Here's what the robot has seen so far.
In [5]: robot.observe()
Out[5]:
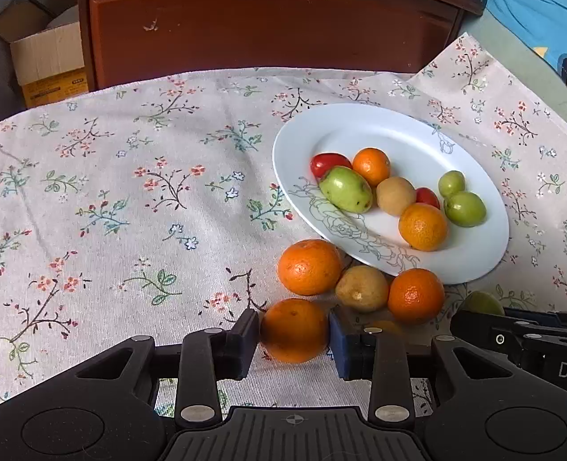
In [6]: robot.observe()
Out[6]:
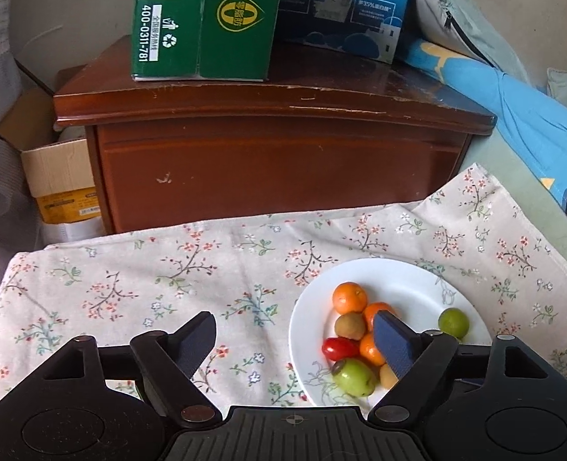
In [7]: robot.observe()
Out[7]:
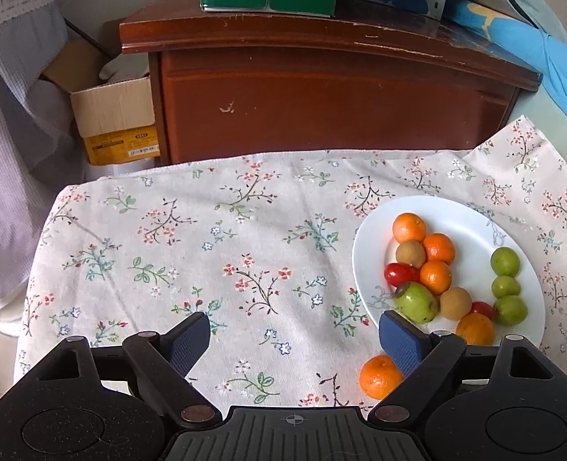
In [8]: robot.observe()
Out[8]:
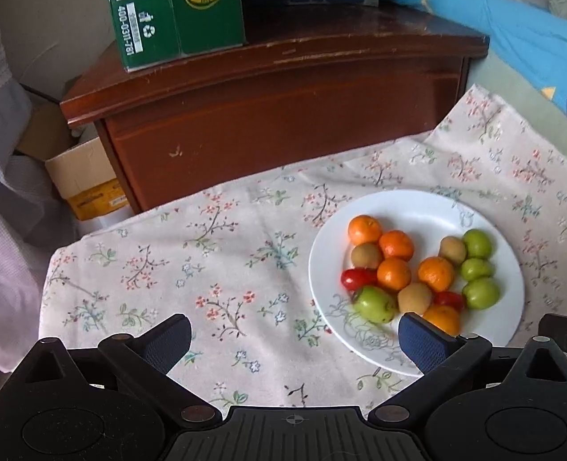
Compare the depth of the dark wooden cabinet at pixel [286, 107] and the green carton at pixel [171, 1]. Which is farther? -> the dark wooden cabinet
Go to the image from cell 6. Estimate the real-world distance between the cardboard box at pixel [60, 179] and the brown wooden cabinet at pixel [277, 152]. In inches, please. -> approximately 12.3 inches
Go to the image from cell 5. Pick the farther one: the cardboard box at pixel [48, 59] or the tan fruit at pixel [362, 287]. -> the cardboard box
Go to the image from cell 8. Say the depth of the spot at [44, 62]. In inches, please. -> approximately 20.0 inches
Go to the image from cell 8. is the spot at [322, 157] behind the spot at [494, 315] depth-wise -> yep
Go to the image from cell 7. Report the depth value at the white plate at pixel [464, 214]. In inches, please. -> approximately 12.8 inches
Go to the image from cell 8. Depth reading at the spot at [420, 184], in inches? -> approximately 14.7 inches
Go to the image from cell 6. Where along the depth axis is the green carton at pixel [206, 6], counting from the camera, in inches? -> approximately 8.1 inches
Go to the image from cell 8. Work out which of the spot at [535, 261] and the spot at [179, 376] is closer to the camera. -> the spot at [179, 376]
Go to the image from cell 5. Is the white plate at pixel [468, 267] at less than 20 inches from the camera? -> yep
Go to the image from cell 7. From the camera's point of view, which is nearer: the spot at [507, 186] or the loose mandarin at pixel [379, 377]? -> the loose mandarin at pixel [379, 377]
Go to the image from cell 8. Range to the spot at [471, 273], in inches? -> approximately 10.2 inches
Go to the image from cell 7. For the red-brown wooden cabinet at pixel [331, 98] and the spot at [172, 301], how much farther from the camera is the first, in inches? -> approximately 3.1 inches
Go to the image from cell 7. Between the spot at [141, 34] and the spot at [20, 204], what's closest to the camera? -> the spot at [141, 34]
